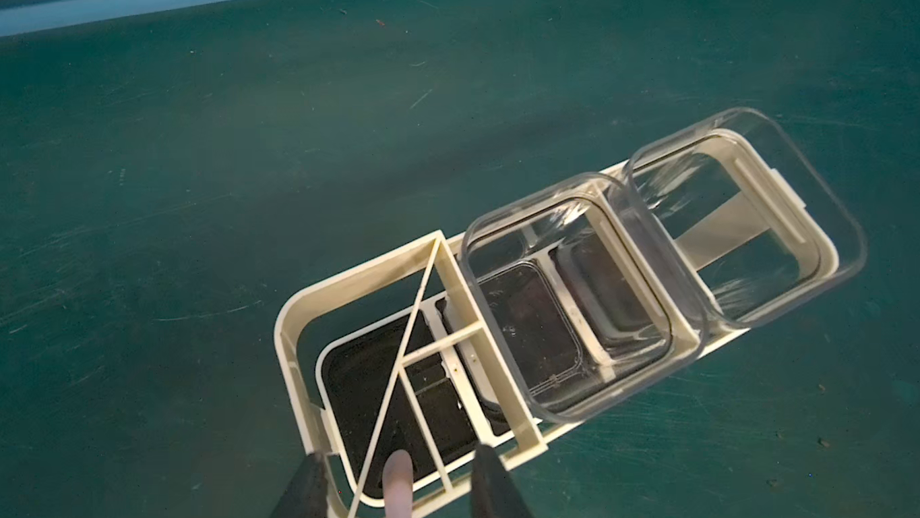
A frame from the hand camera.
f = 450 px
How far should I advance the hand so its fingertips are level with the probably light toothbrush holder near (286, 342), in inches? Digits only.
2.5
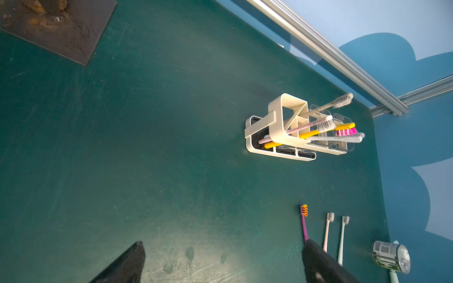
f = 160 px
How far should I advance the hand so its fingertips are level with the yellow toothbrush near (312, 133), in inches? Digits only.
7.3
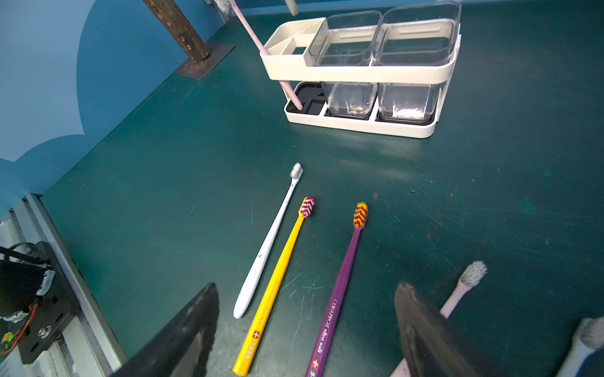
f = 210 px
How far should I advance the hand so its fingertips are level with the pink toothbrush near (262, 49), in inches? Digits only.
9.9
